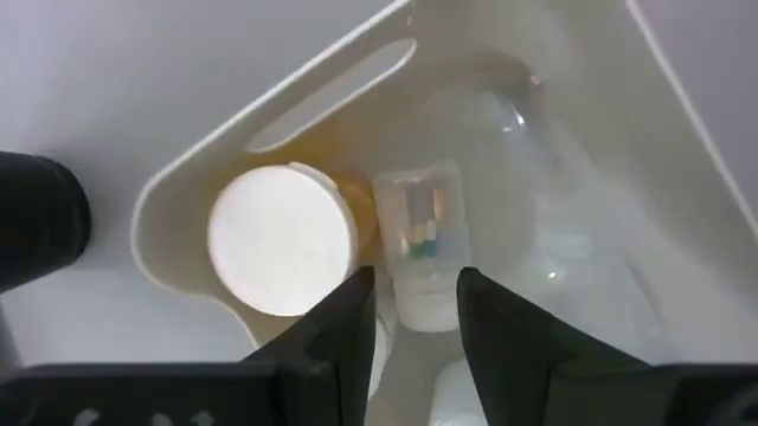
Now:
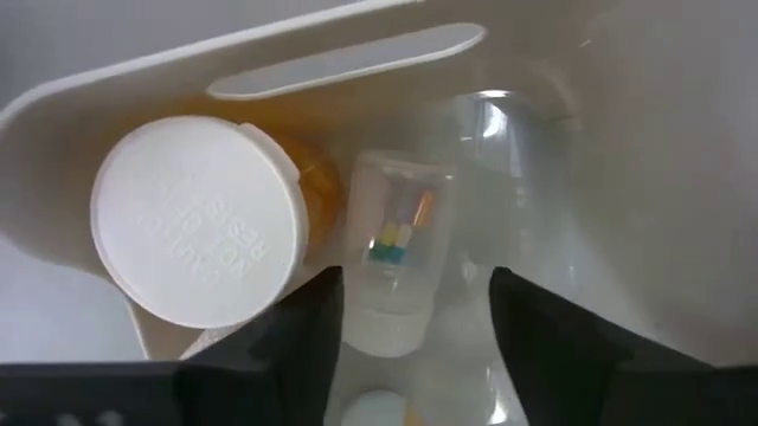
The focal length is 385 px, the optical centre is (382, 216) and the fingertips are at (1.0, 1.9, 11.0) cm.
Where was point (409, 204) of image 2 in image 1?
[425, 204]
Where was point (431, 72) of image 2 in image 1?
[399, 83]
